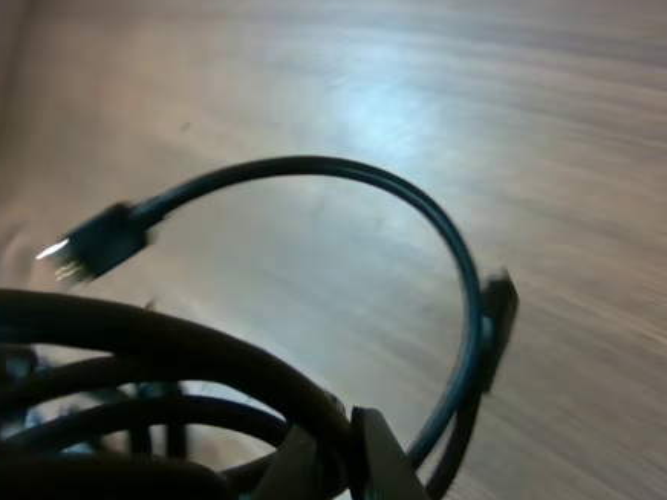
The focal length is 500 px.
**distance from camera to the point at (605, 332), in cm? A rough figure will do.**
Maybe 29cm.

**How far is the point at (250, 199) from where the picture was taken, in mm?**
The point at (250, 199) sits about 466mm away.

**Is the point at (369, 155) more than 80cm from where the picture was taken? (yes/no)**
No.

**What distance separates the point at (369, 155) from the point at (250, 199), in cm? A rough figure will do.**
13cm or so.

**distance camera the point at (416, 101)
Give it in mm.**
Approximately 371mm.

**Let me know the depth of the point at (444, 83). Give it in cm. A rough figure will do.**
Maybe 36cm.

